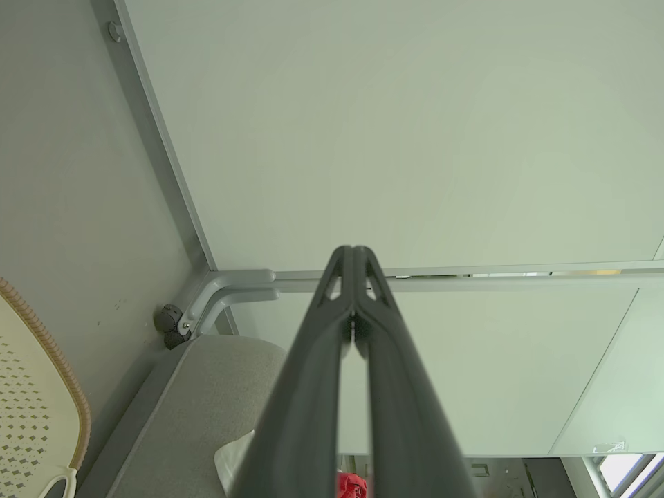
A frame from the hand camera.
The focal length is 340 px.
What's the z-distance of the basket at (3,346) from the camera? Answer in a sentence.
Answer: The basket at (3,346) sits about 37.8 centimeters away.
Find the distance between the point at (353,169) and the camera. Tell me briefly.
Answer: 73.9 centimeters.
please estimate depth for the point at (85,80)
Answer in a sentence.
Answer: I'd say 60.4 centimeters.
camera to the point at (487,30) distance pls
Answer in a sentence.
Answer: The camera is 55.9 centimeters from the point at (487,30).
